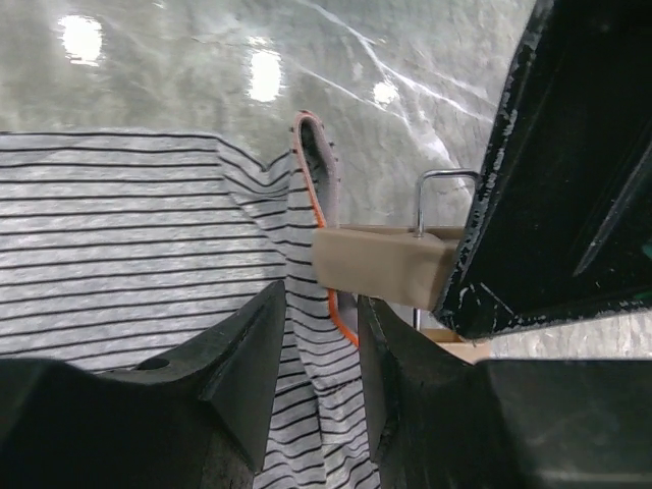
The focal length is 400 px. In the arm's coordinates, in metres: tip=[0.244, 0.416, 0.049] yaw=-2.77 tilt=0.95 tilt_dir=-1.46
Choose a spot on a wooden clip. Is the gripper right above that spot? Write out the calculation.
Wooden clip: pixel (377, 267)
Where the gripper would land: (318, 292)
Offset right in the image ≈ 0.009 m
Offset up in the image ≈ 0.010 m
Image right, in the arm's axes = (cos(yaw), sin(yaw)) = (cos(-2.77), sin(-2.77)) = (-0.932, -0.363)
Image up, in the arm's axes = (-sin(yaw), cos(yaw)) = (0.363, -0.932)
Move = offset right × image right + offset up × image up = 0.009 × (-0.932, -0.363) + 0.010 × (0.363, -0.932) = (-0.005, -0.013) m
New position = tip + move = (0.244, 0.416) + (-0.005, -0.013) = (0.239, 0.403) m
Length of the move = √((-0.005)² + (-0.013)²) = 0.014 m
Lined up (within 0.02 m)? 0.014 < 0.02, so yes
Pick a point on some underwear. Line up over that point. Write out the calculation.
Underwear: pixel (316, 346)
Where the gripper would land: (318, 292)
Offset right in the image ≈ 0.004 m
Offset up in the image ≈ -0.024 m
Image right, in the arm's axes = (cos(yaw), sin(yaw)) = (cos(-2.77), sin(-2.77)) = (-0.932, -0.363)
Image up, in the arm's axes = (-sin(yaw), cos(yaw)) = (0.363, -0.932)
Move = offset right × image right + offset up × image up = 0.004 × (-0.932, -0.363) + (-0.024) × (0.363, -0.932) = (-0.012, 0.021) m
New position = tip + move = (0.244, 0.416) + (-0.012, 0.021) = (0.232, 0.437) m
Length of the move = √((-0.012)² + 0.021²) = 0.024 m
Lined up to begin with (within 0.02 m)? 0.024 ≥ 0.02, so no
